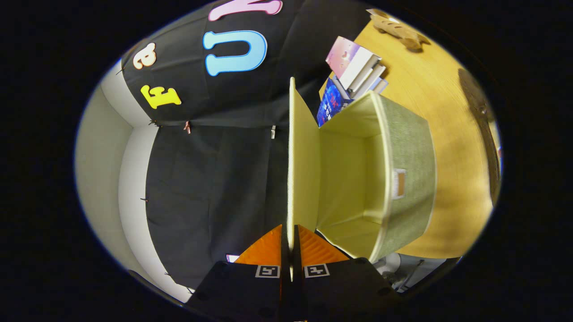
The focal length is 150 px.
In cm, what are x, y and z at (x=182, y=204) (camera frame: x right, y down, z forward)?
(-80.4, 32.4, 84.0)

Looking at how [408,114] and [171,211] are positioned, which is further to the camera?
[171,211]

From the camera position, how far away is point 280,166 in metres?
1.011

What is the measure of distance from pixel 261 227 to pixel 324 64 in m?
1.170

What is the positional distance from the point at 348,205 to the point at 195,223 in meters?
1.029

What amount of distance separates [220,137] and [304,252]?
111.2 cm

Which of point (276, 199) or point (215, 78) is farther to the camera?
point (276, 199)

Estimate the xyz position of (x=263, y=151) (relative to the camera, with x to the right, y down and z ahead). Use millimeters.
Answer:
(-190, -124, 1023)

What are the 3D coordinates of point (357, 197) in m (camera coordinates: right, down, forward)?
(0.176, 0.094, 0.349)

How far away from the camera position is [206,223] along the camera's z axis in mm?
841

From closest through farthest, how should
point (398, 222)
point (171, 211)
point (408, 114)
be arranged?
point (398, 222) < point (408, 114) < point (171, 211)

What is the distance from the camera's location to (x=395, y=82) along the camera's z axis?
0.811ft

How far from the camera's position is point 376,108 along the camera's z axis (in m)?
0.146

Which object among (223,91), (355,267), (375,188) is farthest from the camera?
(223,91)

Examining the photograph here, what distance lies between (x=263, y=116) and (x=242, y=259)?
3.504ft

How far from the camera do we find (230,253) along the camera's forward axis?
81.0cm

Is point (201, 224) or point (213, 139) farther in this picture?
point (213, 139)

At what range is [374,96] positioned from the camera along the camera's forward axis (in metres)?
0.148

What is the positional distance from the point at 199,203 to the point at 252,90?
0.927m

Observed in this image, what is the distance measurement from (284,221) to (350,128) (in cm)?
82.4

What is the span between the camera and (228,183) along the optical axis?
936 millimetres

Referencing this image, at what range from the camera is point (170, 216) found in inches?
31.19

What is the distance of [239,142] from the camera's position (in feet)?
3.325
